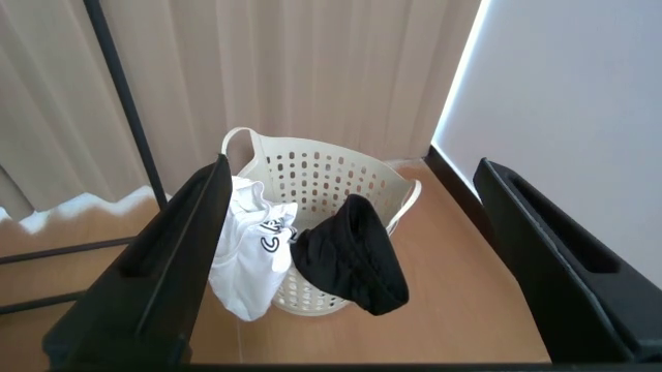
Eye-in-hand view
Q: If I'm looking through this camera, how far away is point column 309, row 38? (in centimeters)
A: 95.2 cm
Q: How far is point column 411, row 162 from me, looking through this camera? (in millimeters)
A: 1426 mm
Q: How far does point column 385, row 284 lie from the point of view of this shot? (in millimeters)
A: 615 mm
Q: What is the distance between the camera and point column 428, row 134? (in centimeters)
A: 134.3 cm
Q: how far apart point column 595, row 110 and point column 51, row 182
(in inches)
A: 58.0 in
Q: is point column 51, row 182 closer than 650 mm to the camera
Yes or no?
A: no
